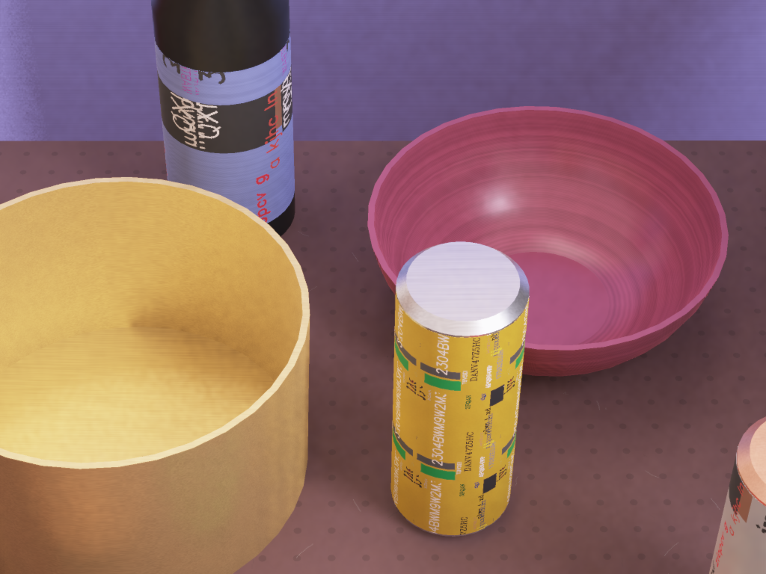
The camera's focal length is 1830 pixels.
Operator: Say the depth of the bowl @ (565,222). In centimetres, please. Number only.
Robot: 93.1
Operator: Which is closest to the camera between the can @ (456,386) and the surface at (146,389)?
Robot: can @ (456,386)
Operator: Camera distance of the surface at (99,450), in centimetres? Number only.
Robot: 82.9
Operator: Depth reading at the surface at (299,116), in centimetres? Number only.
Robot: 125.0
Operator: For this image, determine the depth of the surface at (141,425). In centimetres, please. Number only.
Robot: 84.0
Operator: Measure the straight-line distance from the bowl @ (565,222) to the can @ (456,386). In centimetres, please. Number only.
Robot: 22.5
